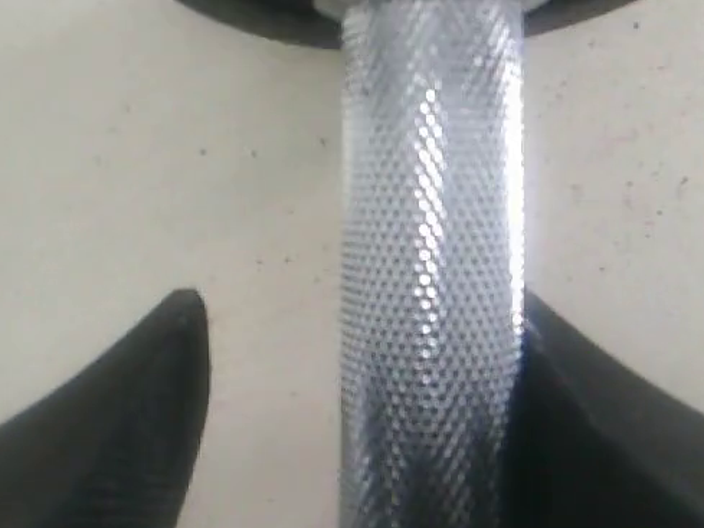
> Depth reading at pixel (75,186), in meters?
0.148 meters.
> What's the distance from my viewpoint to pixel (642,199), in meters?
0.143 meters.
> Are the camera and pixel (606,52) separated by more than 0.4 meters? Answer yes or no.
No.
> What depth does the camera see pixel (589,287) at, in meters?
0.143 meters.
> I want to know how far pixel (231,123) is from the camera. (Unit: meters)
0.147 meters.
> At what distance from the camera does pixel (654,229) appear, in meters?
0.143 meters.
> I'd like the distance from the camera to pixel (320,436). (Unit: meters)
0.146 meters.
